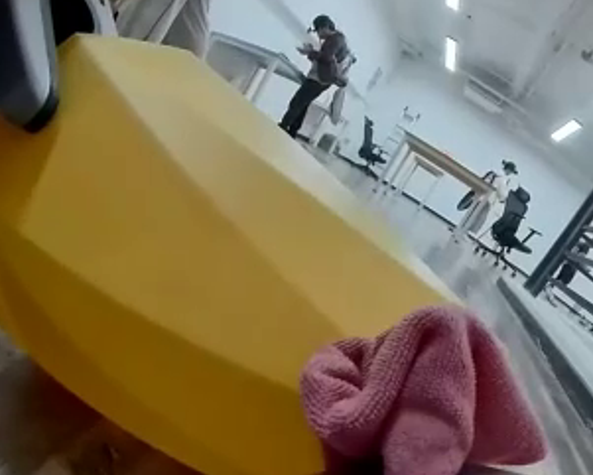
1. Need depth of pixel (x=251, y=60) from the camera.
3.791 m
2. Please report the distance between the lens and pixel (x=584, y=219).
1.127 m
3. Does pixel (x=328, y=81) fall at a range of less than 4.5 m from the camera? True or false?
True
